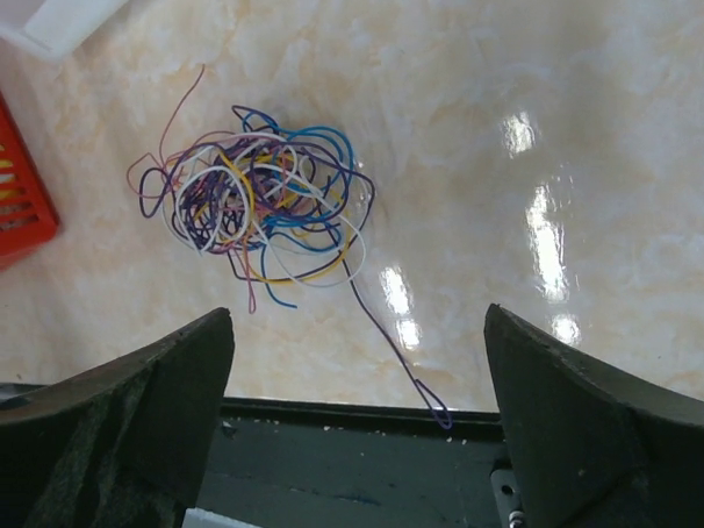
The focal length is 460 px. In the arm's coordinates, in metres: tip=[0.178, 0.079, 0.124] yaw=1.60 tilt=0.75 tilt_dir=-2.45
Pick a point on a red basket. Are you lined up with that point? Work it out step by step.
Red basket: pixel (29, 222)
Where the gripper would land if it went straight down: (471, 234)
Offset right in the image ≈ -0.422 m
Offset up in the image ≈ -0.040 m, after correcting for the viewing angle (in raw pixels, the point is above the landing spot)
Image right, in the arm's axes = (cos(yaw), sin(yaw)) = (cos(1.60), sin(1.60)) = (-0.029, 1.000)
Image up, in the arm's axes = (-sin(yaw), cos(yaw)) = (-1.000, -0.029)
Move = offset right × image right + offset up × image up = -0.422 × (-0.029, 1.000) + (-0.040) × (-1.000, -0.029) = (0.052, -0.421) m
Goal = tip + move = (0.178, 0.079) + (0.052, -0.421) = (0.230, -0.342) m
Length of the move = √(0.052² + (-0.421)²) = 0.424 m
Lined up (within 0.02 m)? 0.424 ≥ 0.02, so no
